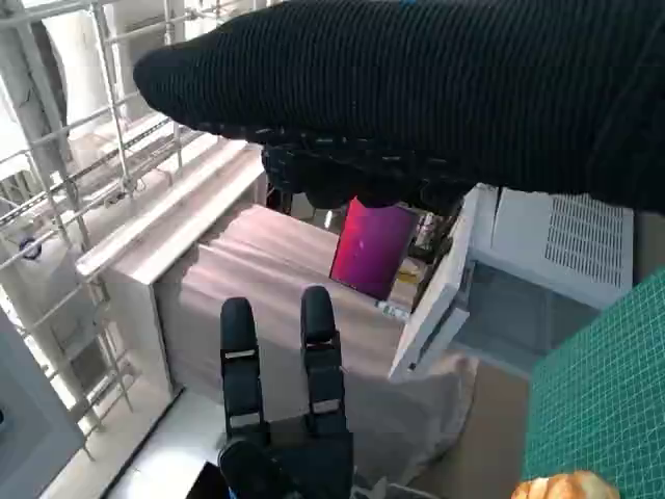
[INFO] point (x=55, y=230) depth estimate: 2.65 m
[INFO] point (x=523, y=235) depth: 1.77 m
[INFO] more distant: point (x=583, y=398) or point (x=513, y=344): Point (x=513, y=344)
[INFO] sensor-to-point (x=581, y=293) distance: 1.62 m
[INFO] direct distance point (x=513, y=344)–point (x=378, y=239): 0.90 m
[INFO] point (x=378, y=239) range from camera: 2.06 m
